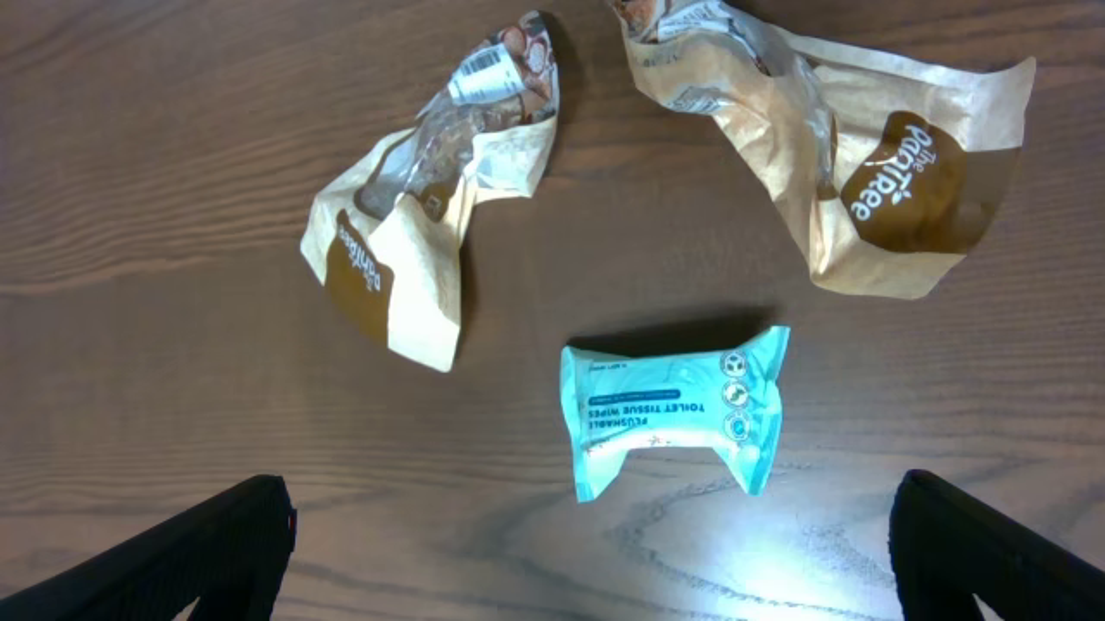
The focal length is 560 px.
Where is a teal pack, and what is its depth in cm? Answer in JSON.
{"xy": [674, 414], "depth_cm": 27.8}
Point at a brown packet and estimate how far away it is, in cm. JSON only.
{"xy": [408, 242], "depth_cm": 31.0}
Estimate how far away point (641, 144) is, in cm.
33.0
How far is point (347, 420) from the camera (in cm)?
39.0
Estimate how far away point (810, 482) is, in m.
0.30
